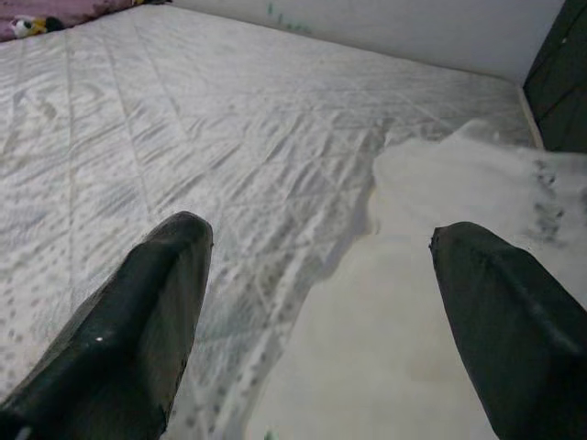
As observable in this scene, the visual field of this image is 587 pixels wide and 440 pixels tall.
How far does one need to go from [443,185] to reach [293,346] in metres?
0.227

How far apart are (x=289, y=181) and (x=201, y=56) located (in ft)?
2.039

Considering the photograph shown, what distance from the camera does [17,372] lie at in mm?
344

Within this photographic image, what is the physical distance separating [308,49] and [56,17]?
0.744 m

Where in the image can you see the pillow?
[440,303]

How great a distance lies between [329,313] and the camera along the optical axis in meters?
0.297

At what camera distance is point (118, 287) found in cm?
6.3

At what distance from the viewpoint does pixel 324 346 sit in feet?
0.892

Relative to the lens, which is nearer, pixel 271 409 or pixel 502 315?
pixel 502 315

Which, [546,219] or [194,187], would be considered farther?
[194,187]

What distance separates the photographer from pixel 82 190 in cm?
55.0

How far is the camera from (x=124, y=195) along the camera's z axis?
0.549 metres

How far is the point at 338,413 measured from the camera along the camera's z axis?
227 millimetres

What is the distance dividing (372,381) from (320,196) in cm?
39.5

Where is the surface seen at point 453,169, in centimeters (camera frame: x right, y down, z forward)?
(17.7, -5.4, 41.2)

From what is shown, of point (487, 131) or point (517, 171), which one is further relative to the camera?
point (487, 131)

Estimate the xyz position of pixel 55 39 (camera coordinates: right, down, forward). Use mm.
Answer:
(-648, -484, 1014)

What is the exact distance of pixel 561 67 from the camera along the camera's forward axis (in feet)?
2.862
